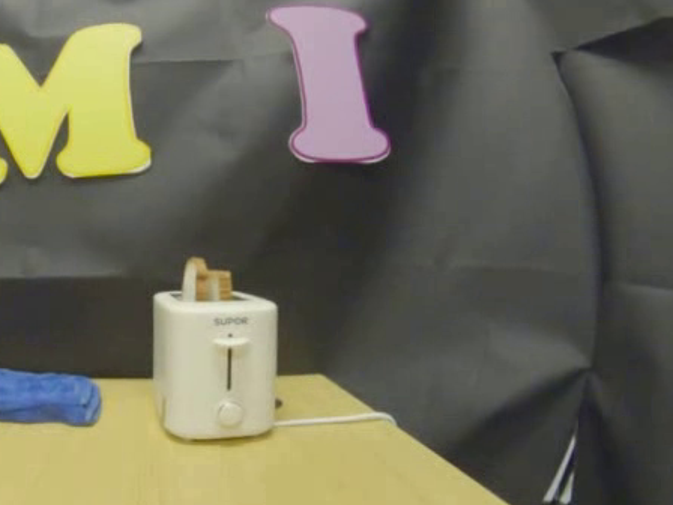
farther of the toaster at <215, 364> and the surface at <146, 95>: the surface at <146, 95>
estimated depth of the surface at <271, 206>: 27.9 inches
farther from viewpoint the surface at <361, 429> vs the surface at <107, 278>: the surface at <107, 278>
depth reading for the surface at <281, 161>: 27.9 inches
